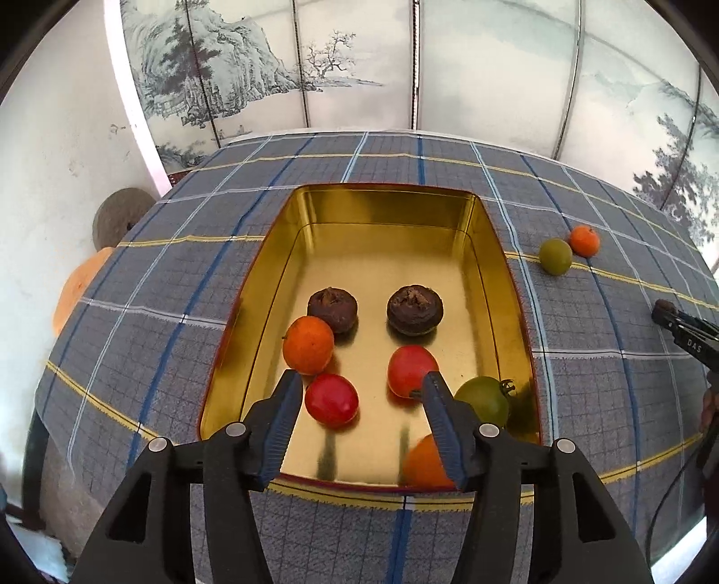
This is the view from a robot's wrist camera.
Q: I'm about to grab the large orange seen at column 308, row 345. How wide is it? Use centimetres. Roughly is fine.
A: Probably around 3 centimetres.
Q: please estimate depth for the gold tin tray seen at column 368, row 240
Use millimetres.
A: Close to 261 millimetres.
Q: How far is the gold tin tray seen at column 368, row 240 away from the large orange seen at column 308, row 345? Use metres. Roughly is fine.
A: roughly 0.14 metres
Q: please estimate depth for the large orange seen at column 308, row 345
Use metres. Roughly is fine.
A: 0.16 metres from the camera.
